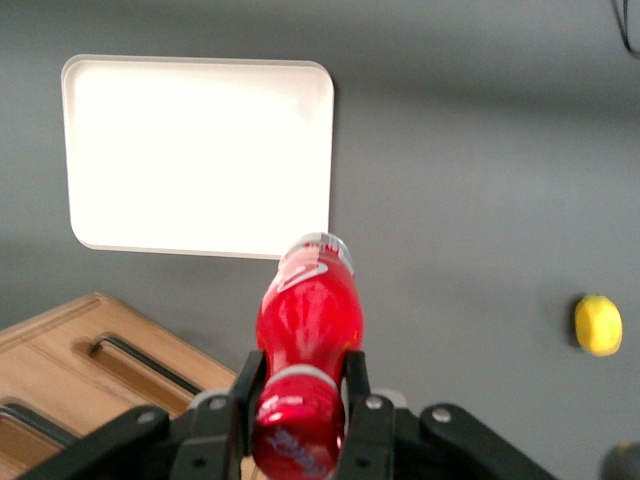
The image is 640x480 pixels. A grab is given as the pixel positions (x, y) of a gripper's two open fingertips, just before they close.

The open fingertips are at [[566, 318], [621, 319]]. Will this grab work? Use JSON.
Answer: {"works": true}

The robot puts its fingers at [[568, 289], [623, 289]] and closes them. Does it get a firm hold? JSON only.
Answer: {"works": false, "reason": "misses"}

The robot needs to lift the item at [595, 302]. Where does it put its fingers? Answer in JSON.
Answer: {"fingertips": [[573, 343], [617, 304]]}

